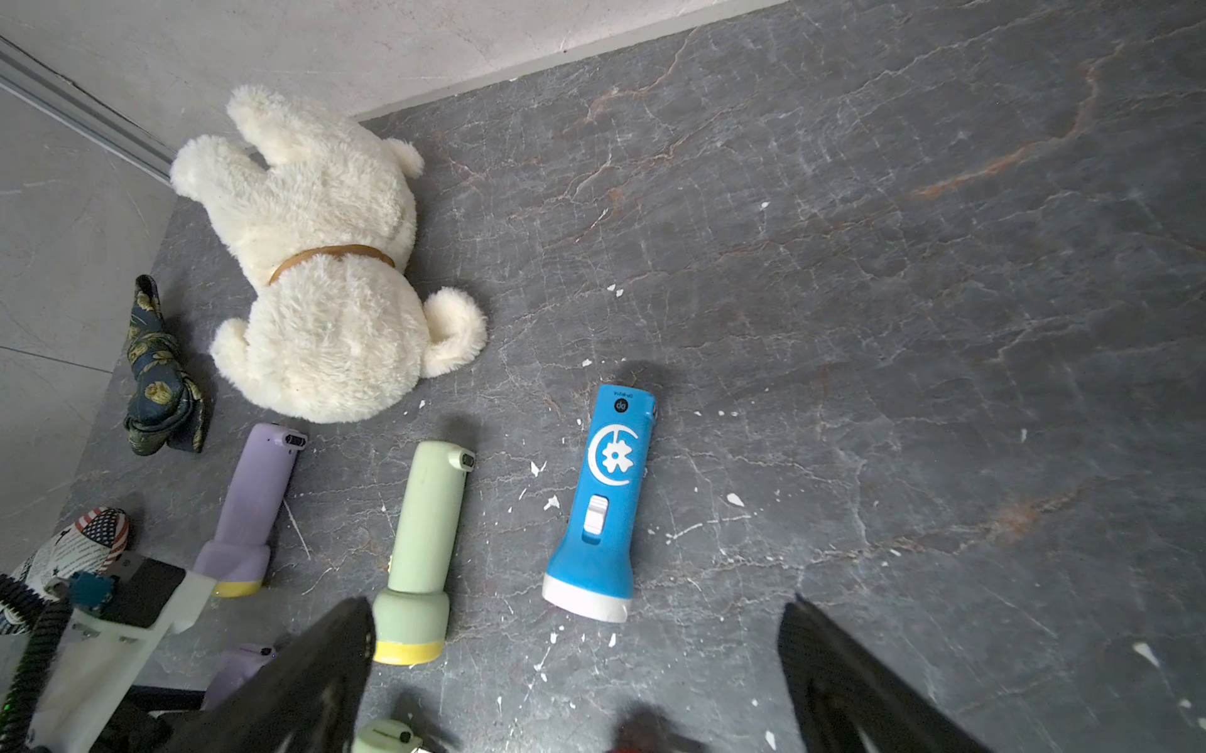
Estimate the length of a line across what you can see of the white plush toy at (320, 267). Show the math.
Physical size ≈ 23.9 cm
Endpoints: (250, 86), (377, 412)
Size in the image = √((377 − 250)² + (412 − 86)²) = 350 px
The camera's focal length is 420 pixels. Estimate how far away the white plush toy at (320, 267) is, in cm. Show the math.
Depth = focal length × physical size / size in the image = 420 × 23.9 / 350 = 28.7 cm
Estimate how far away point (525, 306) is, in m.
0.32
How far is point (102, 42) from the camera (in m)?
0.45
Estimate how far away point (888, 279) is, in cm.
23.6
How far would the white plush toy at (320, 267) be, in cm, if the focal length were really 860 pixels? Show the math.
Depth = focal length × physical size / size in the image = 860 × 23.9 / 350 = 58.7 cm
